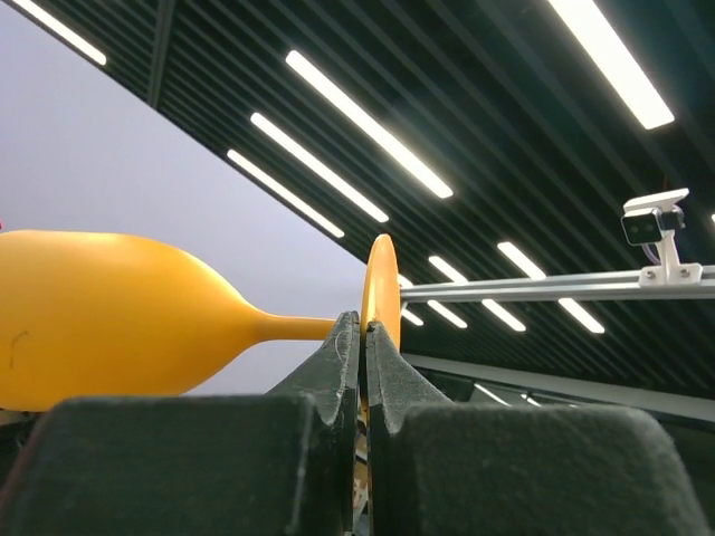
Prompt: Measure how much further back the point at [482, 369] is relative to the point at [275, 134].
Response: Around 192 cm

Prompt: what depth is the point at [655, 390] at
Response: Around 346 cm

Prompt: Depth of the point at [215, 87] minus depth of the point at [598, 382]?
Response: Around -119 cm

